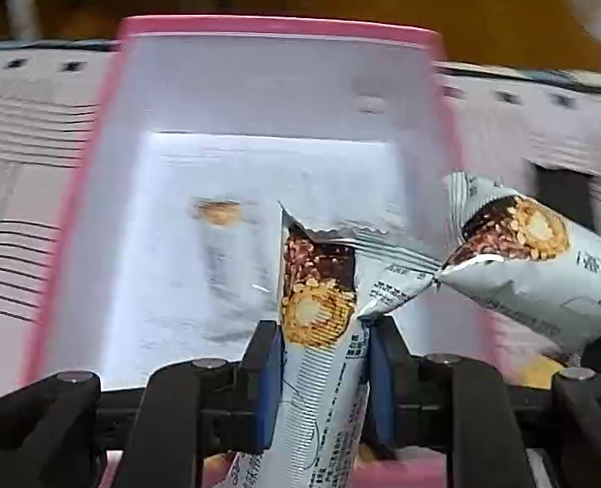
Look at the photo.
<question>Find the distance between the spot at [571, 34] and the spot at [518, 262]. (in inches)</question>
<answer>My estimate is 57.4 in.</answer>
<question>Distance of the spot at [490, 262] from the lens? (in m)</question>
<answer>Somewhere near 0.146 m.</answer>
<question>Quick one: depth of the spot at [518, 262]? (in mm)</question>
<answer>146 mm or so.</answer>
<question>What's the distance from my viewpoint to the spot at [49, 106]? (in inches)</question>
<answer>The camera is 18.5 in from the spot at [49, 106].</answer>
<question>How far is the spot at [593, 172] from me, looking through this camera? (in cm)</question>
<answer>Depth: 47.2 cm.</answer>
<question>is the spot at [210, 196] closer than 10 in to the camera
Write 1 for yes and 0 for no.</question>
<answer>0</answer>
